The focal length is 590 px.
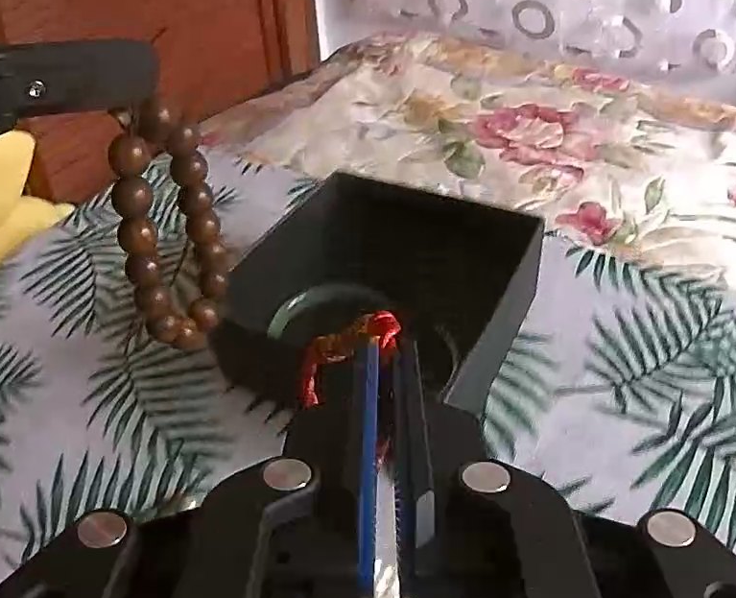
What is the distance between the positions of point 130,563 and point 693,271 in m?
0.827

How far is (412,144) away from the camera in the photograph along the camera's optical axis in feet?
3.472

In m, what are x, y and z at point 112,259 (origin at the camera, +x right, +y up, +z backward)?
(-0.183, 0.024, -0.397)

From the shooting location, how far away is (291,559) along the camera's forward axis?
7.5 centimetres

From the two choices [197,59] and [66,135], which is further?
[197,59]

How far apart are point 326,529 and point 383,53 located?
4.590 feet

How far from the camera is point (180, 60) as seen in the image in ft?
3.652

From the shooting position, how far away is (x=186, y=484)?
0.261 meters

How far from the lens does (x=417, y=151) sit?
3.425ft

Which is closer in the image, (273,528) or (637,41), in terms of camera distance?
(273,528)

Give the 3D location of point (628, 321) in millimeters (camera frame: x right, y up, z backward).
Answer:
(145, -16, -310)

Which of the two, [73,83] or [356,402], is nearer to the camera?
[356,402]

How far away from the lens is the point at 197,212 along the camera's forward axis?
17.5cm

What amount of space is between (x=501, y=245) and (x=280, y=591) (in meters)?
0.255

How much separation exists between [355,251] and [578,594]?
11.91 inches

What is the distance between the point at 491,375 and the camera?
27.8 centimetres

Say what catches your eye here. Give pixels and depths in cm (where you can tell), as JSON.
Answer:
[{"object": "red-corded bead bracelet", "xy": [355, 339]}, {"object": "brown wooden bead bracelet", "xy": [168, 228]}, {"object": "open black box", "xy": [389, 286], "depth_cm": 34.6}, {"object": "leaf-print cloth", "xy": [724, 430], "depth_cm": 24.6}]

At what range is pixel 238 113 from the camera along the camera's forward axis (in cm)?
111.8
